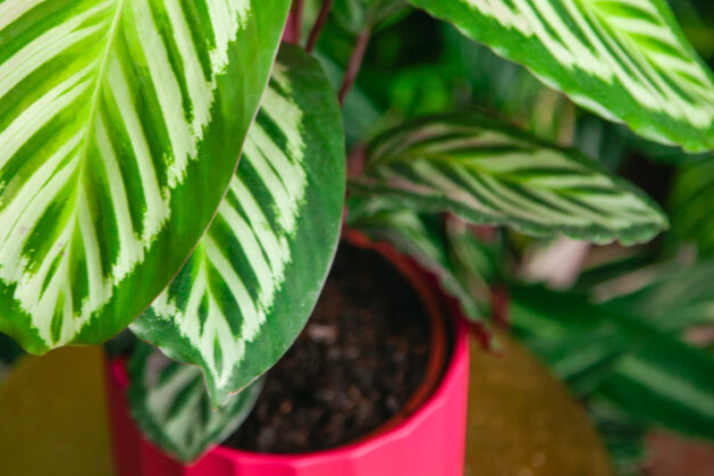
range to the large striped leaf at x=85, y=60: 521mm
